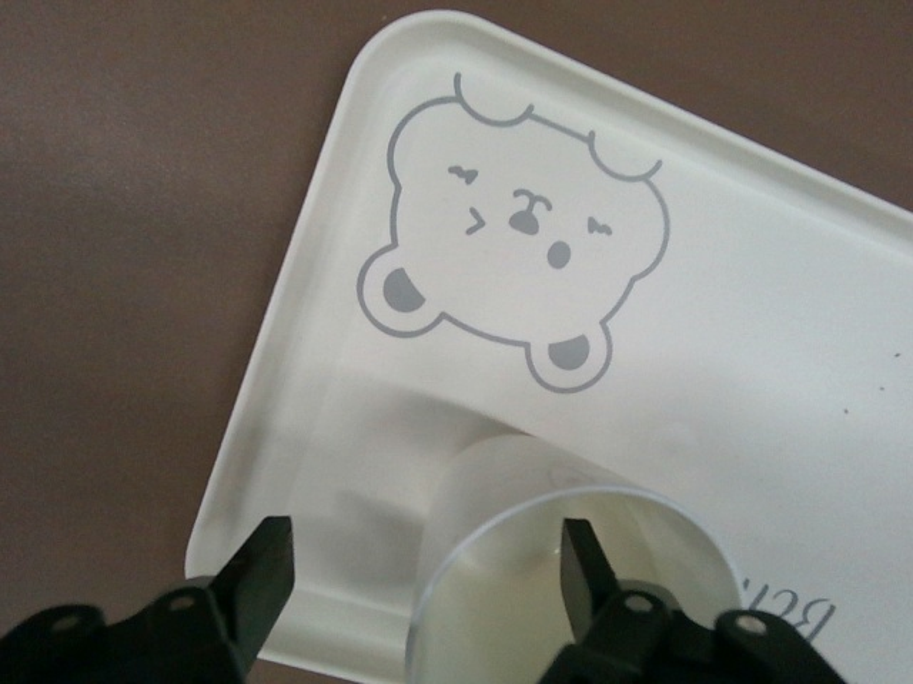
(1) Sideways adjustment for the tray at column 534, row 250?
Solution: Best guess: 36 millimetres right.
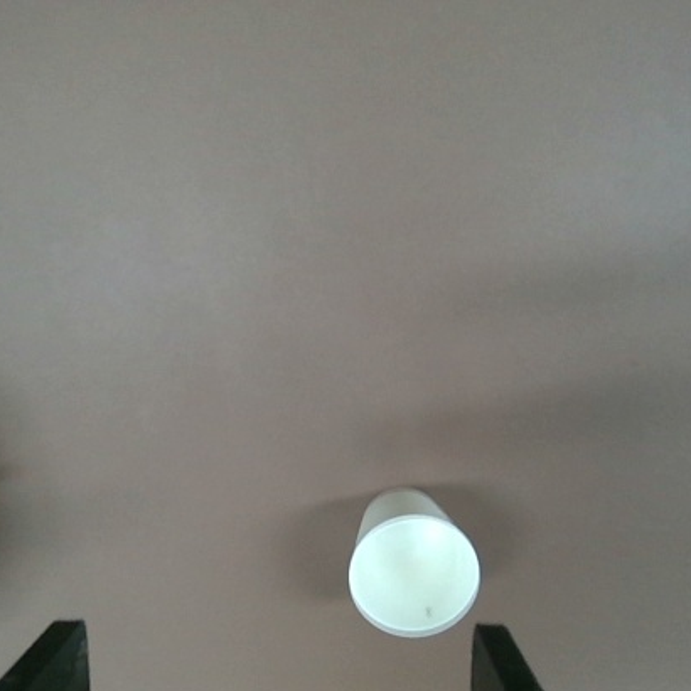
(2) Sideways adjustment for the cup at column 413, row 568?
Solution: Best guess: 67 millimetres right.
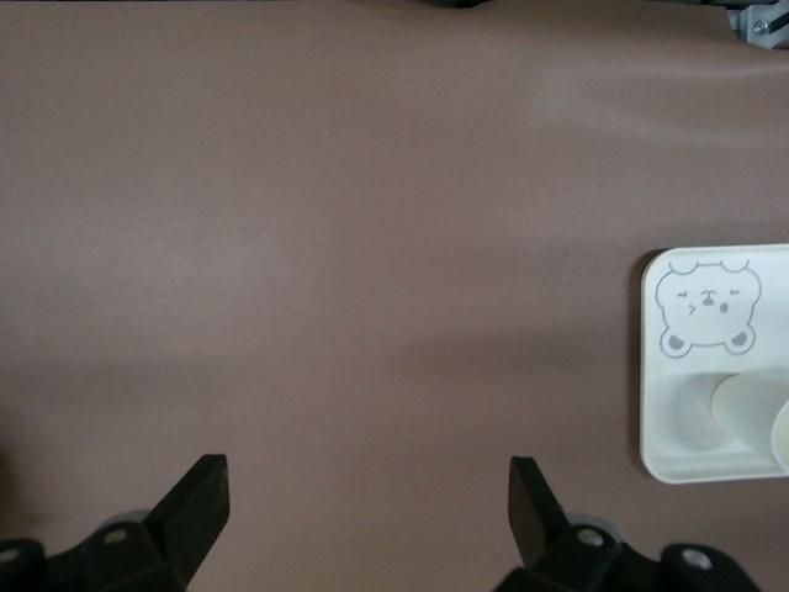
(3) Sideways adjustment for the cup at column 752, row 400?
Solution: Best guess: 309 millimetres right.
